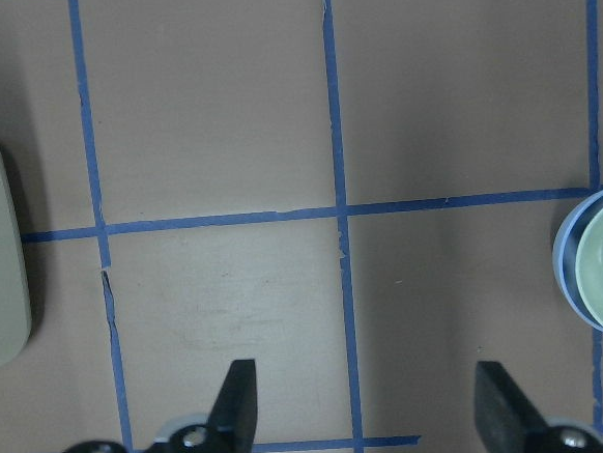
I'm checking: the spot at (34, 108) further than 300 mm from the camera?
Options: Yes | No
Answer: Yes
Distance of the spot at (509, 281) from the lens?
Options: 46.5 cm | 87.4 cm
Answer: 46.5 cm
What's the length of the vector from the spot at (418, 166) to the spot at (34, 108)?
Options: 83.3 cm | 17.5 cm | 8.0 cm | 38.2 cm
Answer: 38.2 cm
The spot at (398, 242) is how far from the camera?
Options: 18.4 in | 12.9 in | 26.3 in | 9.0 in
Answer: 18.4 in
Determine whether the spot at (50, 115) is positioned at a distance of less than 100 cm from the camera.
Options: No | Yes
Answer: Yes
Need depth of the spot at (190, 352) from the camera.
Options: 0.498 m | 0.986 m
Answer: 0.498 m
